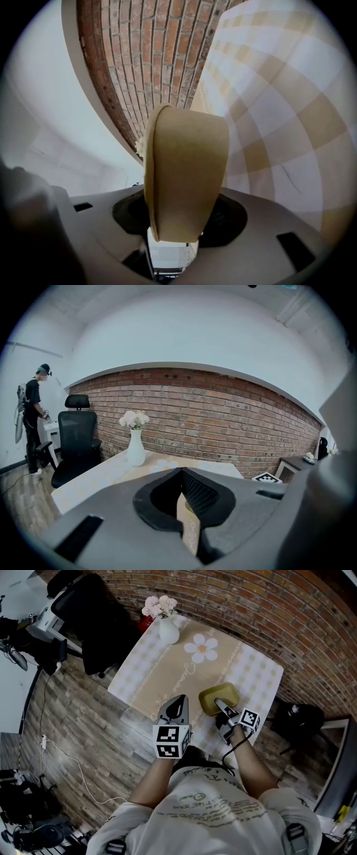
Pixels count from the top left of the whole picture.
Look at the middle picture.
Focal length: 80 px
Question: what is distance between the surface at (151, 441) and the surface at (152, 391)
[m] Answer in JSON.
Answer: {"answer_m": 0.475}

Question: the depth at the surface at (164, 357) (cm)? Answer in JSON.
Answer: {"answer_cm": 52.2}

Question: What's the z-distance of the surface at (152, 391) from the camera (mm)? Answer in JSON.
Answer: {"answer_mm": 714}

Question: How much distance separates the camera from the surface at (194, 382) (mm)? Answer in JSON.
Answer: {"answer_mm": 661}

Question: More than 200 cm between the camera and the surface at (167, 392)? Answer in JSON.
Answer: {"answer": false}

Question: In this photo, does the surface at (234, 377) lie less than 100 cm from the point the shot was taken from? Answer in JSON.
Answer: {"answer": true}

